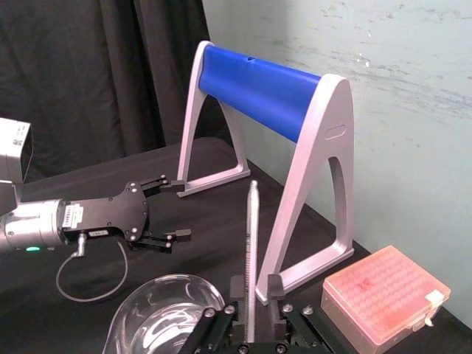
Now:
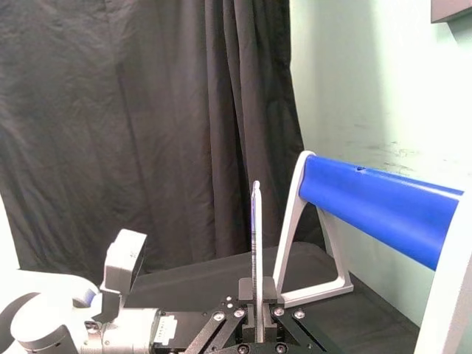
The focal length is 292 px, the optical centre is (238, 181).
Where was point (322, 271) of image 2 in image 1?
[225, 161]
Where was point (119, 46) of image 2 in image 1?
out of view
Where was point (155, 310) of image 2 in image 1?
[58, 200]
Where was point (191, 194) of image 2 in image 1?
[89, 92]
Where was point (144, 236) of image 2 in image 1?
[27, 125]
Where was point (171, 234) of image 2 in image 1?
[73, 138]
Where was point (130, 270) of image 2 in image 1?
[18, 157]
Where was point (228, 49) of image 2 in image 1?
out of view
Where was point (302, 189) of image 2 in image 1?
[201, 81]
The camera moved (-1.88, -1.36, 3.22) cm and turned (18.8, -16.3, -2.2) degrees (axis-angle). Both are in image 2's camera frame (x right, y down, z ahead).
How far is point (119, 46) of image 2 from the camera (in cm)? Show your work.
Same point in image 1: out of view, so can't triangulate
Estimated depth ≈ 110.6 cm
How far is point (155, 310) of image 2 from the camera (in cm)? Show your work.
Same point in image 1: (58, 200)
Lens distortion: small
With the camera's turn undone = (58, 200) rotated by (-18.8, 16.3, 2.2) degrees = (148, 288)
Parallax in y = 288 − 310 = -22 px
Pixels from centre = 288 − 181 = 107 px
Depth = (focal length × move down − pixels from centre × move ahead) ÷ parallax = (292 × (-1.36) − 107 × 3.22) ÷ (-22) = (-397.12 − 344.54) ÷ (-22) = -741.66 ÷ (-22) = 33.7 cm
